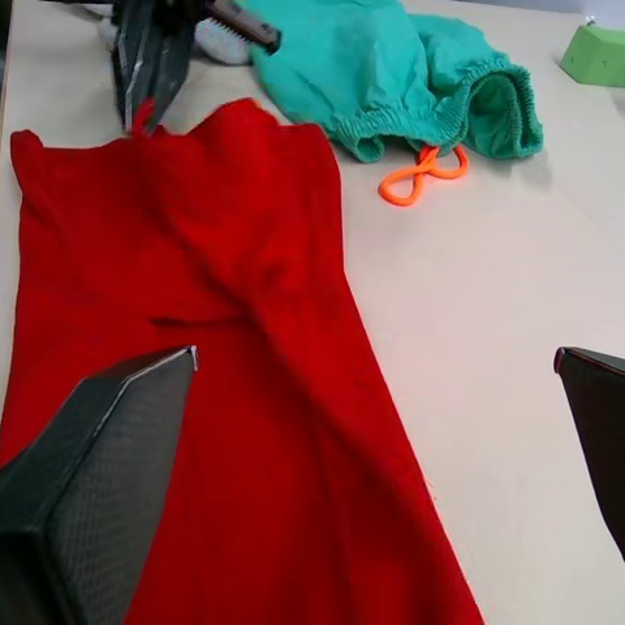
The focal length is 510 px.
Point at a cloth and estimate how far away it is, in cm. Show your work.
Position in the image: (369, 70)
Edges: (261, 80), (529, 80)
Size in pixels = 529 − 261 = 268 px
Real size ≈ 20.6 cm
Distance from the camera = focal length × real size ÷ size in pixels = 510 × 20.6 ÷ 268 = 39.2 cm
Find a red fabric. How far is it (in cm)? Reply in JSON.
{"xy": [198, 237], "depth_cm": 26.1}
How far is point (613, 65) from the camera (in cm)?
59.6
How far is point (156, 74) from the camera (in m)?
0.273
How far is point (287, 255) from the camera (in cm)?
26.8
